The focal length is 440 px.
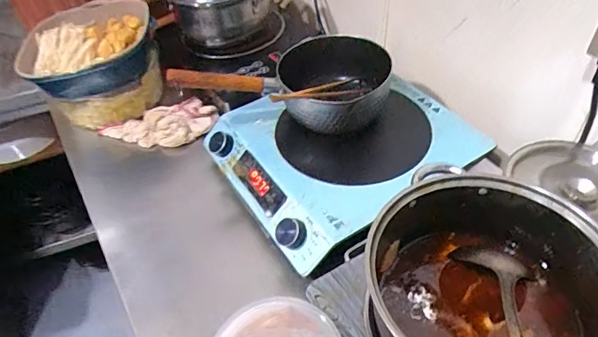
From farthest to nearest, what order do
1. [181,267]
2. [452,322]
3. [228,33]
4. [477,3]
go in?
1. [181,267]
2. [228,33]
3. [477,3]
4. [452,322]

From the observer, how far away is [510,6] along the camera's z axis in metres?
0.616

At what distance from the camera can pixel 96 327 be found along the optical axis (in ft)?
4.884

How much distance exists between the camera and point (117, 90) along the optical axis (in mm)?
828

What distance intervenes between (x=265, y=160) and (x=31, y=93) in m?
0.685

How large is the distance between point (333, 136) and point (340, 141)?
0.044 feet

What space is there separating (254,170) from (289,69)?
0.562ft

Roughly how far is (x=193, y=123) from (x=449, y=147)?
46.4 cm

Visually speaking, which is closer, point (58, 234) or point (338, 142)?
point (338, 142)

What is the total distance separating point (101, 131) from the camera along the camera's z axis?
2.867 ft

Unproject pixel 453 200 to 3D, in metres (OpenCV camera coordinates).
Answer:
(0.177, 0.037, 0.498)

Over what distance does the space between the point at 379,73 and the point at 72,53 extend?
649 mm

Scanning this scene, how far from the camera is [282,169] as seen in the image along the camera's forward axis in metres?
0.675

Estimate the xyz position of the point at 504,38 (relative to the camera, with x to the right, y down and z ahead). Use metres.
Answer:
(0.310, -0.196, 0.661)

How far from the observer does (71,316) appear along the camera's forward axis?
1.494 metres

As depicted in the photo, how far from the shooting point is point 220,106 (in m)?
0.830

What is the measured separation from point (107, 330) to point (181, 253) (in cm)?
70.6

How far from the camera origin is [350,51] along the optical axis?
0.719m

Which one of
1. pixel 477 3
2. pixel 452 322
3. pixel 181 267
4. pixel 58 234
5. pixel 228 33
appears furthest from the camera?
pixel 58 234

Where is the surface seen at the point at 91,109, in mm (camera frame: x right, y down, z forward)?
(-396, -113, 835)

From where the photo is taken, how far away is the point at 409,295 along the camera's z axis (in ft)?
1.615

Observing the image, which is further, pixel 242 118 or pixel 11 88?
pixel 11 88

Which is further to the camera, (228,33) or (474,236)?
(228,33)
